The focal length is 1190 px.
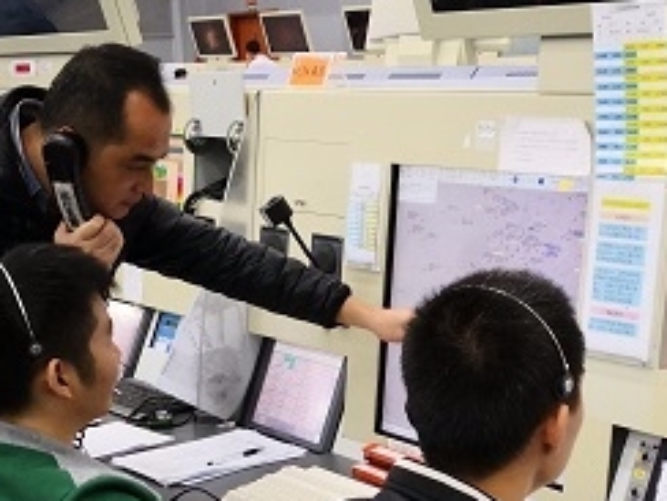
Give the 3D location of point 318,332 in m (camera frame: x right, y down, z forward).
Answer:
(-0.03, 0.16, 2.37)

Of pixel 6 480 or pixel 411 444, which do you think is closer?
pixel 6 480

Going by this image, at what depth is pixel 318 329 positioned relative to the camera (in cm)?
236

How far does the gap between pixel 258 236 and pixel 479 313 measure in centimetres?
142

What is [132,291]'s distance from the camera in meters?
2.89

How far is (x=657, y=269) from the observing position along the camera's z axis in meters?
1.72

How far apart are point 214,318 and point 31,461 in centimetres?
106

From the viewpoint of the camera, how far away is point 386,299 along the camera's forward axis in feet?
7.21

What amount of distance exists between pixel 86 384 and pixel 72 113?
1.62ft

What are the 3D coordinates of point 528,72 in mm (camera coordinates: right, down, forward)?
(351, -316, 2147)

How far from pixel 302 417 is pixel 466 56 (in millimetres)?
1936

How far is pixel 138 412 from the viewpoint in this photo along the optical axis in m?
2.59

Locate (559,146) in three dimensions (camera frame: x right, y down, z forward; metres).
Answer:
(0.36, -0.16, 1.88)

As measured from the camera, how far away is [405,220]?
217 centimetres

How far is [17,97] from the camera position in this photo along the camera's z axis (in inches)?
80.2

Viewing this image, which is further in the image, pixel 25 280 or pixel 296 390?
pixel 296 390

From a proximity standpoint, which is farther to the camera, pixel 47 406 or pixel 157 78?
pixel 157 78

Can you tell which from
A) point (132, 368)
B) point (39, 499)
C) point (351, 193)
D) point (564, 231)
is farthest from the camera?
point (132, 368)

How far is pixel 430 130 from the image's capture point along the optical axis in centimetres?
210

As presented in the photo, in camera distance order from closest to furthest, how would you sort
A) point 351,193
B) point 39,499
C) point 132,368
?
point 39,499
point 351,193
point 132,368

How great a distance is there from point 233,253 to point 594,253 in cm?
75

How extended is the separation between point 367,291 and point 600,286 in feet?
1.83

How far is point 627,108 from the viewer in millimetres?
1762
